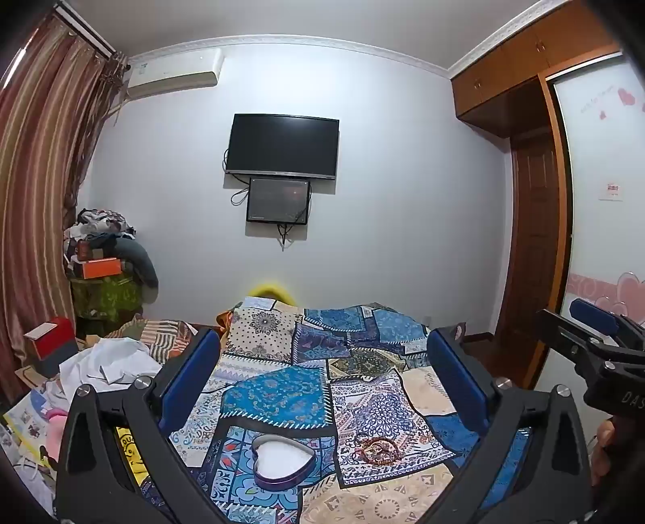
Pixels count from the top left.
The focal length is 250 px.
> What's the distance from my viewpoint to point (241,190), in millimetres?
1574 millimetres
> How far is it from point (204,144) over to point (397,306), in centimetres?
189.1 centimetres
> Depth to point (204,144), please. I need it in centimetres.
148.8 centimetres
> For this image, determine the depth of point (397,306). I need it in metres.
1.847 metres
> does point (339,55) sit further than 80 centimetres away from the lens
yes
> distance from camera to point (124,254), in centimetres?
122.6 centimetres
